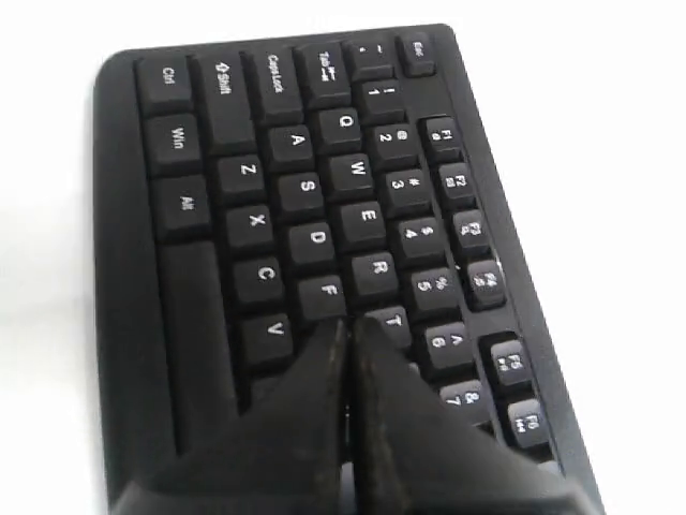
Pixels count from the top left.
Q: distance from camera to the surface at (x=626, y=379)? No need to be exact. Use a full sentence.
A: The distance between the camera and the surface at (x=626, y=379) comes out to 207 mm.
Q: How far is the surface at (x=623, y=422) from me, looking through this camera? No need to be exact. Use a full sentence.
A: Measured from the camera, the surface at (x=623, y=422) is 202 mm away.
Q: what depth is the surface at (x=145, y=362) at
No need to be exact. Use a full sentence.
A: The distance between the lens and the surface at (x=145, y=362) is 158 mm.
Q: Need depth of the surface at (x=361, y=143) from the camera. No need to be exact. Use a full sentence.
A: The surface at (x=361, y=143) has a depth from the camera of 191 mm.
